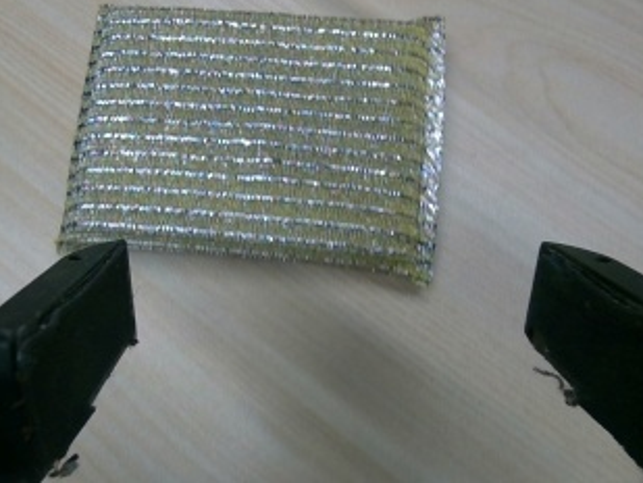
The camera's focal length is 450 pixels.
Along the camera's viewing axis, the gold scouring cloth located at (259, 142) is 15.6 centimetres out.
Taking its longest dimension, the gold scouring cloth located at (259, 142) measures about 12.9 centimetres.
